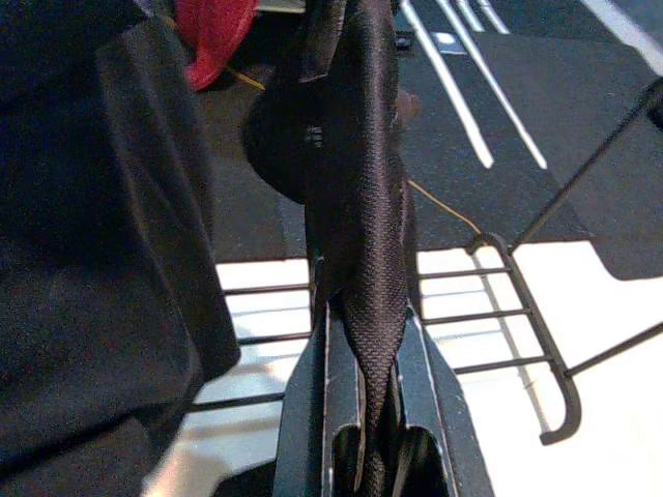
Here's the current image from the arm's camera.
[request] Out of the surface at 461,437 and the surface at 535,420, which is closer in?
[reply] surface at 461,437
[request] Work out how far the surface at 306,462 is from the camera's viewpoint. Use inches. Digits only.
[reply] 2.4
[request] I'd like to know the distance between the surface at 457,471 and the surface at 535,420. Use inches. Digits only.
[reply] 36.7
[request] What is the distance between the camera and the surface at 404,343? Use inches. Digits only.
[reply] 3.0
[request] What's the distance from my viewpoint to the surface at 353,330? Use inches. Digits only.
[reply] 3.0
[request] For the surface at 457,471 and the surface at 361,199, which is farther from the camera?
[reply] surface at 361,199
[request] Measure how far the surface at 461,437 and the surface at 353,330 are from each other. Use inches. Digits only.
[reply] 1.0
